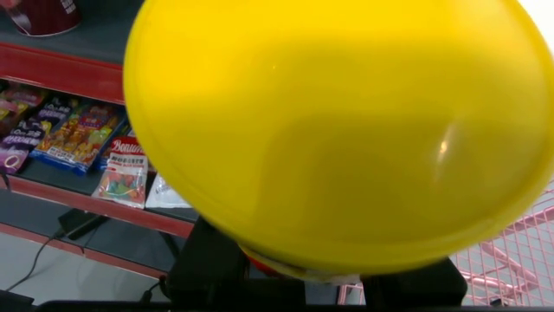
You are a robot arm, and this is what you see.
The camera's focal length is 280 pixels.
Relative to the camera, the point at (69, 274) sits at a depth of 1012 mm.
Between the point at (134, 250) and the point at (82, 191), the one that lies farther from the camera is the point at (134, 250).
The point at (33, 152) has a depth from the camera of 691 mm.
